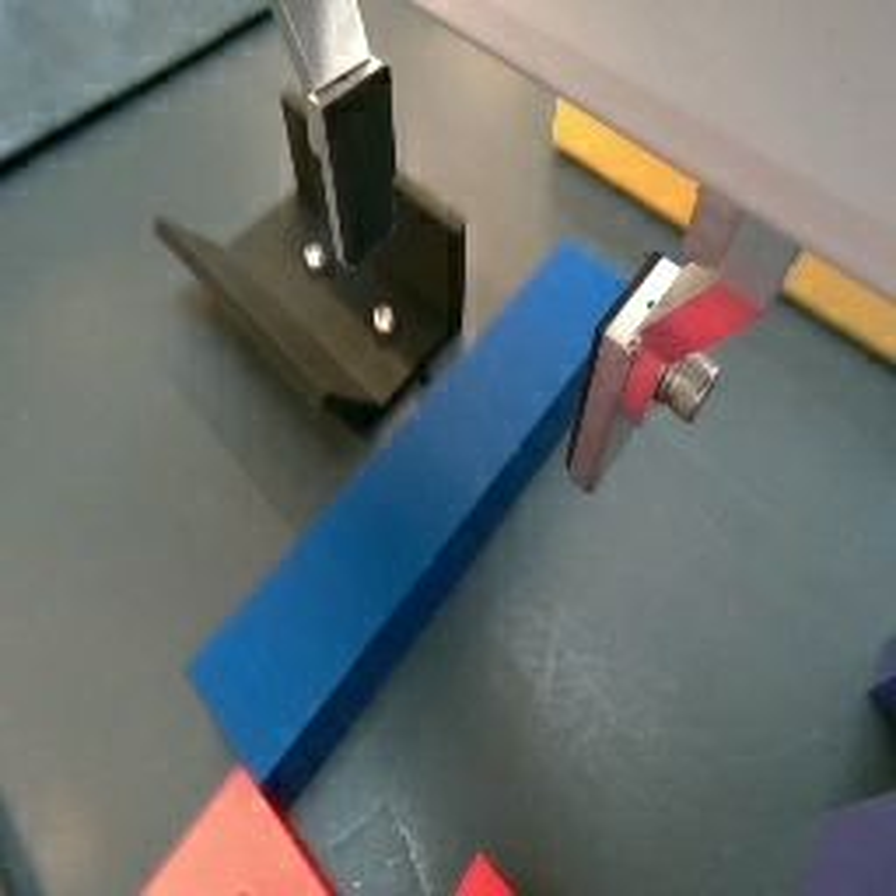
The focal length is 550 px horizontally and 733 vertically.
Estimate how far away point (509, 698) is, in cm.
19.6
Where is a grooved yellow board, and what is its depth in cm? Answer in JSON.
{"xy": [813, 285], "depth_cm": 26.6}
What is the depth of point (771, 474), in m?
0.235
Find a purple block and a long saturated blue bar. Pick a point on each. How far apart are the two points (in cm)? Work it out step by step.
Purple block: at (855, 855), depth ≈ 15.1 cm
Long saturated blue bar: at (299, 659), depth ≈ 16.5 cm
Difference across the image ≈ 16.3 cm
Depth difference = 16.5 - 15.1 = 1.4 cm
Distance = √(difference across the image² + depth difference²) = √(16.3² + 1.4²) = 16.4 cm
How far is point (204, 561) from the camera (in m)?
0.219
